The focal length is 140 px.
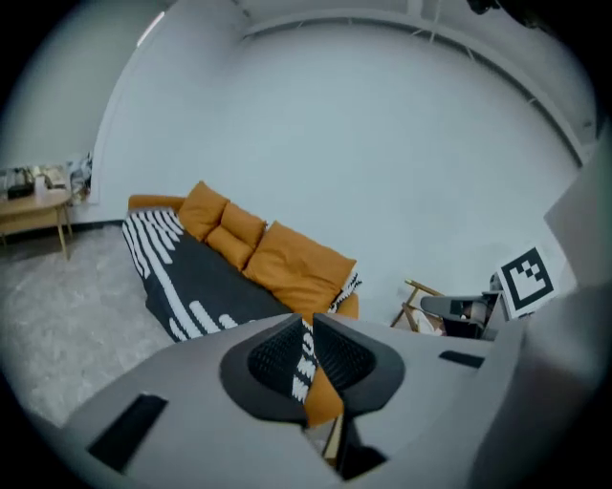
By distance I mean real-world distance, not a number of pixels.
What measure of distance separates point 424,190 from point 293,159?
738 millimetres

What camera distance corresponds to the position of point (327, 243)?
0.822 meters

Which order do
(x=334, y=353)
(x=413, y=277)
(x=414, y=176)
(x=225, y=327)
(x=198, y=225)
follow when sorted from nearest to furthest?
(x=334, y=353) → (x=225, y=327) → (x=414, y=176) → (x=413, y=277) → (x=198, y=225)

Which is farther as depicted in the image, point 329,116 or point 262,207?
point 262,207

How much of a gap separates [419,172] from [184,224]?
1504 mm

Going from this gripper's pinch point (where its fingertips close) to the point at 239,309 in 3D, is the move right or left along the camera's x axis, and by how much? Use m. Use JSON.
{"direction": "left", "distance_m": 0.296}

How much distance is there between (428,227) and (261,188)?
1.015m

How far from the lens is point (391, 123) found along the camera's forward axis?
1.782ft

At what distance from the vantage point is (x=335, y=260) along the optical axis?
698mm

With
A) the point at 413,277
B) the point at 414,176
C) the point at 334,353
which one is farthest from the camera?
the point at 413,277

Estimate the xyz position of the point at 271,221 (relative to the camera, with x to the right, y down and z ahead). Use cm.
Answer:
(-23.2, -14.5, 89.6)

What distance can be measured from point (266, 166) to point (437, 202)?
1.012m

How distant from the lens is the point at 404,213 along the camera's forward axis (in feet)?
2.188

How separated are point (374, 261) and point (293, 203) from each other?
22.64 inches

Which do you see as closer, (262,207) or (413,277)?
(413,277)

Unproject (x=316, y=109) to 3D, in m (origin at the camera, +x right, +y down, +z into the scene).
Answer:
(0.052, -0.755, 0.635)

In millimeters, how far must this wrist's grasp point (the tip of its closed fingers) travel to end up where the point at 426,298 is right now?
198

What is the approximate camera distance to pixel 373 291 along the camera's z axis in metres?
0.791

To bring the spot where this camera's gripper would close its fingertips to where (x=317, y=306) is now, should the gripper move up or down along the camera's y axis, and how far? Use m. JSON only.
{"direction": "down", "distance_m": 0.234}

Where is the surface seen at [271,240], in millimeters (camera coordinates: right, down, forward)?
(-200, -20, 778)

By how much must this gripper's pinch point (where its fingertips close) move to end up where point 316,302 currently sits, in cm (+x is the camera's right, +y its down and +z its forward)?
(3.5, 21.7, 52.9)

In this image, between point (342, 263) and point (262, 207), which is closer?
point (342, 263)

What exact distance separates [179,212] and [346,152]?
1287 mm

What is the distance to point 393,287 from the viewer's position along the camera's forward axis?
0.754m

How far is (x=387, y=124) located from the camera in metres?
0.551

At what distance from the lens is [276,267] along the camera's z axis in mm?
728

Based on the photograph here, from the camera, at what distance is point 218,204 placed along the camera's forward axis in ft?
2.892
